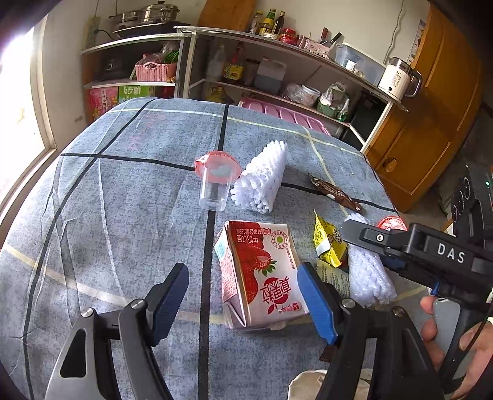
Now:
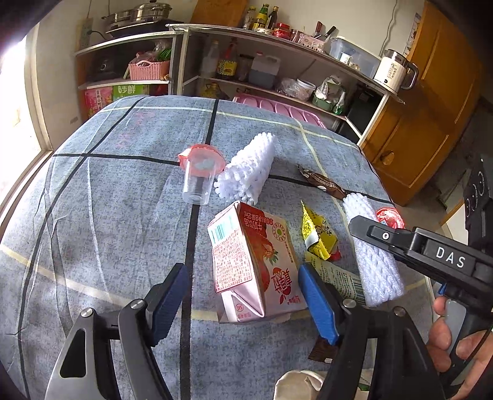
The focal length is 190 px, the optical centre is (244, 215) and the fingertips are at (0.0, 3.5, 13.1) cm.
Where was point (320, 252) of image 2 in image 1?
[332, 260]
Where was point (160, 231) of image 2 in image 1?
[176, 236]
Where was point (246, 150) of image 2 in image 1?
[259, 157]
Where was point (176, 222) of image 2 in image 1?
[193, 228]
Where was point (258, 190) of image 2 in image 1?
[273, 198]
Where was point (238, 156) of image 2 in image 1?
[252, 163]
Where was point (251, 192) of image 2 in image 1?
[267, 200]
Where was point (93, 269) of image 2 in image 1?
[107, 274]
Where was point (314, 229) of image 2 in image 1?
[326, 238]
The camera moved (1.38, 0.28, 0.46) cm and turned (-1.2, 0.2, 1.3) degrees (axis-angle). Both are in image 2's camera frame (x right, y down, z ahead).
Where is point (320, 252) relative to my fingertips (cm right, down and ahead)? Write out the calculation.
In image 1: (332, 260)
Lens distortion: too large to triangulate
Depth by eye ~ 14.3 cm
Right of the camera ~ 6.2 cm
Down from the camera ~ 3.0 cm
From the fingertips = (right, down, depth) - fingertips = (6.2, 3.0, 14.3) - (0.0, 3.5, 13.1) = (6.2, -0.5, 1.2) cm
If I closed now, would that point be between the fingertips? no
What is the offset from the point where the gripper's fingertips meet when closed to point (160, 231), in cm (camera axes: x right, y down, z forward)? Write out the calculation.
In image 1: (176, 236)
Lens distortion: too large to triangulate
Depth by eye ~ 14.8 cm
Right of the camera ~ -7.1 cm
Down from the camera ~ 1.3 cm
From the fingertips = (right, down, depth) - fingertips = (-7.1, 1.3, 14.8) - (0.0, 3.5, 13.1) = (-7.1, -2.2, 1.7) cm
If I closed now, would that point be between the fingertips? no
